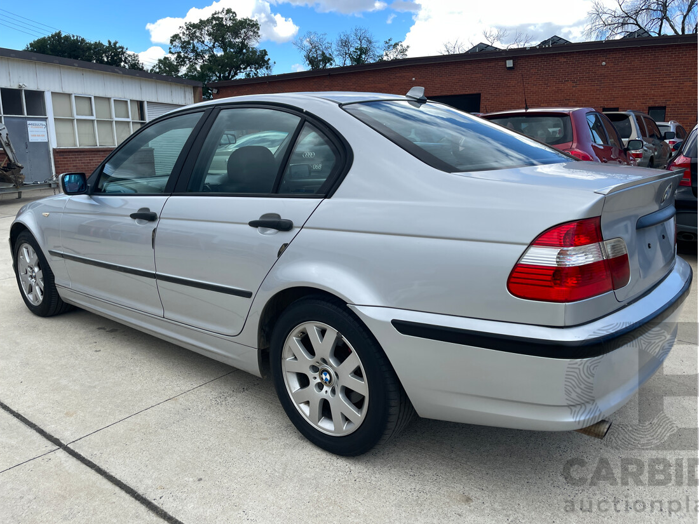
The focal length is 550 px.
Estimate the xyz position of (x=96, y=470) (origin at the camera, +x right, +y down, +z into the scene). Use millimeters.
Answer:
(-1083, 894, 2363)

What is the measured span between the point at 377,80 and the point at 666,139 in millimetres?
11744

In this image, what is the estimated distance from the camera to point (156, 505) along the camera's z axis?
213 centimetres

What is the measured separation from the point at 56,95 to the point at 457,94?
1369cm

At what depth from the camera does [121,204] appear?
11.0ft

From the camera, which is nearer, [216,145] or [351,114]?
[351,114]

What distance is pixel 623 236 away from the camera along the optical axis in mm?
1955

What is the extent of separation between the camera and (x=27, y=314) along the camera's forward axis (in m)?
4.58

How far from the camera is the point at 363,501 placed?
84.4 inches

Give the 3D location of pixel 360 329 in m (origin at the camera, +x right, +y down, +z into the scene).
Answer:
(0.04, 0.27, 2.19)

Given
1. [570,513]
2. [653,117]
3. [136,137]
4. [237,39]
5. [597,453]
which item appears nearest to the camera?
[570,513]

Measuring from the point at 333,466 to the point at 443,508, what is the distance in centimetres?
52

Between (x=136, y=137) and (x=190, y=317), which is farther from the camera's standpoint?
(x=136, y=137)

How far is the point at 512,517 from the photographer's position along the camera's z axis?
80.0 inches

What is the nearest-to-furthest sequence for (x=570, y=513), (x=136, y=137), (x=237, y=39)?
(x=570, y=513), (x=136, y=137), (x=237, y=39)

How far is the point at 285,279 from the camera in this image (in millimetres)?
2406

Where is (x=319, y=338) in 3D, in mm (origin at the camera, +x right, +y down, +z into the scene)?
(-126, 329, 2363)

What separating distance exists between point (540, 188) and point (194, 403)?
6.91 feet

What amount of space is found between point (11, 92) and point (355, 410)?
1834 cm

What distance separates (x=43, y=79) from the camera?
17.2 metres

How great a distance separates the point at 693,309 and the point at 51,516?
438cm

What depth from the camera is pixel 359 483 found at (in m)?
2.26

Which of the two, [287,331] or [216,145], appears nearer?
[287,331]
